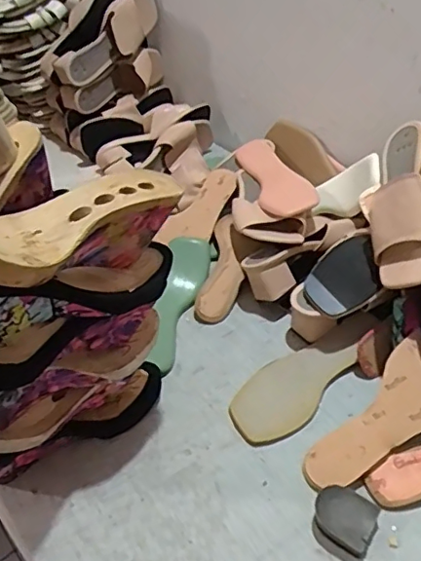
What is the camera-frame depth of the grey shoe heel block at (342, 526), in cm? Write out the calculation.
Opposite edges: (316, 497), (374, 534)
Actual span parallel to the image plane ~ 7.1 cm
Apparent span = sqrt((374 - 316)**2 + (534 - 497)**2) = 69 px
Focal length ~ 540 px
Depth = focal length * actual span / apparent span = 540 * 7.1 / 69 = 55.6 cm
